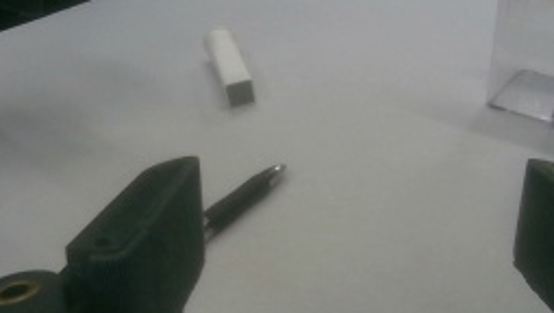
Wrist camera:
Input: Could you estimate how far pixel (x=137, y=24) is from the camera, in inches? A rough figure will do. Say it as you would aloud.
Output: Nineteen inches
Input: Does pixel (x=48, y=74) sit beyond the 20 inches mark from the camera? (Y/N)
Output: N
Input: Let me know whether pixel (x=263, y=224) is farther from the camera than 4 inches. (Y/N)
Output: Y
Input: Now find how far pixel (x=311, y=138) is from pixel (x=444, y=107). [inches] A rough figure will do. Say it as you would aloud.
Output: Three inches
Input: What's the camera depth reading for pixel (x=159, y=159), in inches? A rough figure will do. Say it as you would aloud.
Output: Eleven inches
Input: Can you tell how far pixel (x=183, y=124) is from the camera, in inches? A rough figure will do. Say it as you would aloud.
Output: Thirteen inches
